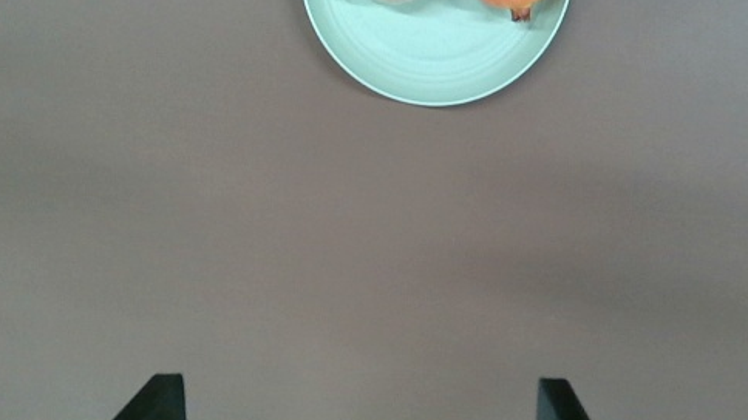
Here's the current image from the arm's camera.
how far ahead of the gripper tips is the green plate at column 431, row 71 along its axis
Around 378 mm.
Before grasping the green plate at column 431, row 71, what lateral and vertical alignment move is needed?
37 mm right, 107 mm up.
